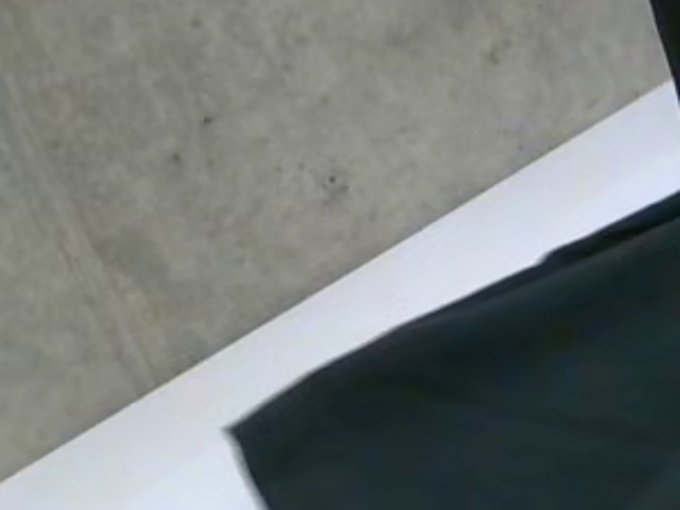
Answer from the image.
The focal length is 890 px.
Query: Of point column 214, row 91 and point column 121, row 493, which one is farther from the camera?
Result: point column 214, row 91
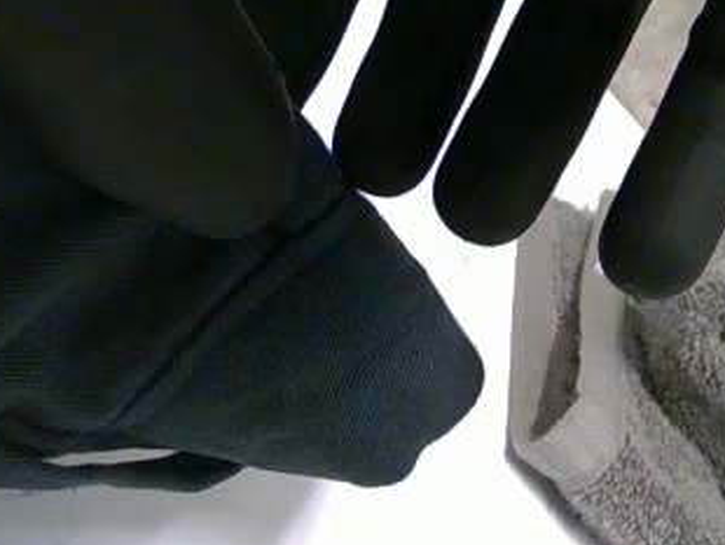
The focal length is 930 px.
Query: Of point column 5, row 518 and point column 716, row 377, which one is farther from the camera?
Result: point column 716, row 377
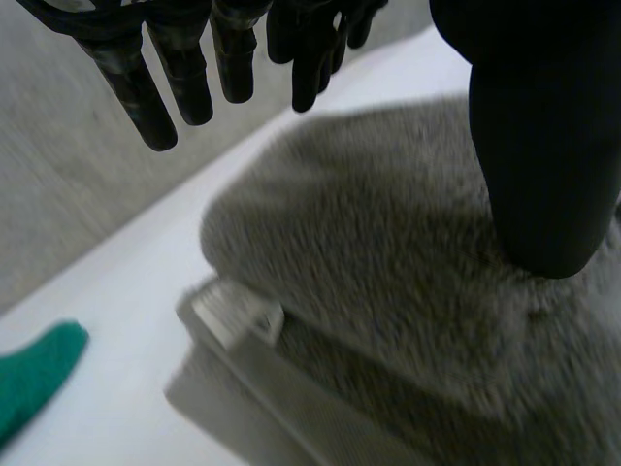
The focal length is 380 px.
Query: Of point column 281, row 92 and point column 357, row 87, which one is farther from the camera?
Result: point column 281, row 92
